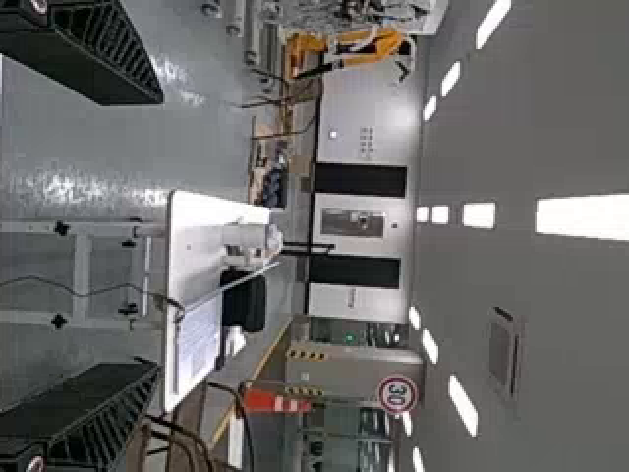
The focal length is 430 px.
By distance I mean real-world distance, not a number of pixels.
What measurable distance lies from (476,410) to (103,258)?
174.69 inches

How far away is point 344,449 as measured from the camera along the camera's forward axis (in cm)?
954.2

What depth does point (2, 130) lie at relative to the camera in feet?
4.724

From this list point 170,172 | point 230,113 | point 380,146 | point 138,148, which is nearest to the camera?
point 138,148

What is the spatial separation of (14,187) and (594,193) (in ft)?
10.532

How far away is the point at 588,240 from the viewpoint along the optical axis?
111.36 inches

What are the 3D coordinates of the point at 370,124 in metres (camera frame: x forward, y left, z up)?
(8.946, -1.184, 2.346)

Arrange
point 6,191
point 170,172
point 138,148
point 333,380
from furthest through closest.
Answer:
point 333,380 → point 170,172 → point 138,148 → point 6,191

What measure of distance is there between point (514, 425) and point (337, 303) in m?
5.477

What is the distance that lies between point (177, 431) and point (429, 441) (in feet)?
20.373

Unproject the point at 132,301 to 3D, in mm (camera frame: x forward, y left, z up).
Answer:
(2266, 962, -350)

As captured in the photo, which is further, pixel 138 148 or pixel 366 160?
pixel 366 160

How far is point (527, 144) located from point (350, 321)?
5956mm

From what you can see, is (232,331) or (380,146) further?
(380,146)

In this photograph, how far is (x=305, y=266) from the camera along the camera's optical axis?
9196 millimetres

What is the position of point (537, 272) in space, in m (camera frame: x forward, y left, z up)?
(3.573, -1.902, -0.311)

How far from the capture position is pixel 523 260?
386.2 centimetres

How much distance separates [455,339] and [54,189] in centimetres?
543.8

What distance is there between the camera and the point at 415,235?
8976 millimetres

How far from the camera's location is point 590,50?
295.8 cm

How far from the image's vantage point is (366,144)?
29.480 ft

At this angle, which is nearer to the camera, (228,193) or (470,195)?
(228,193)

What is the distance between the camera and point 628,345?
2.369m
